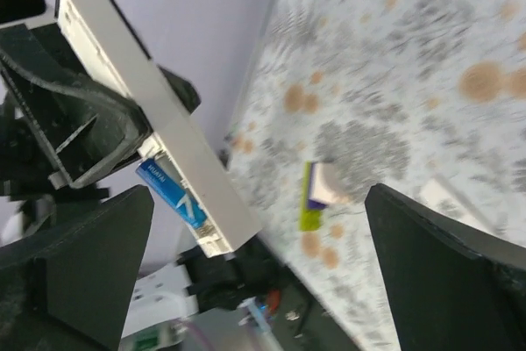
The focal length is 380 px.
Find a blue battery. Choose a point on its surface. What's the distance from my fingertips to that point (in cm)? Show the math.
Where the fingertips would meet: pixel (259, 191), depth ~ 14.9 cm
Blue battery: pixel (160, 182), depth ~ 18.7 cm
Forward = object depth - fingertip depth = 18.7 - 14.9 = 3.8 cm
Right of the fingertips ~ -4.9 cm
Down from the fingertips ~ 0.0 cm
Distance = sqrt(forward**2 + right**2 + down**2) = sqrt(3.8**2 + (-4.9)**2 + 0.0**2) = 6.2 cm
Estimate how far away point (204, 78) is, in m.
0.753
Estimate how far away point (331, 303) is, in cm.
50.5
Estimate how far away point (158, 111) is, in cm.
17.9
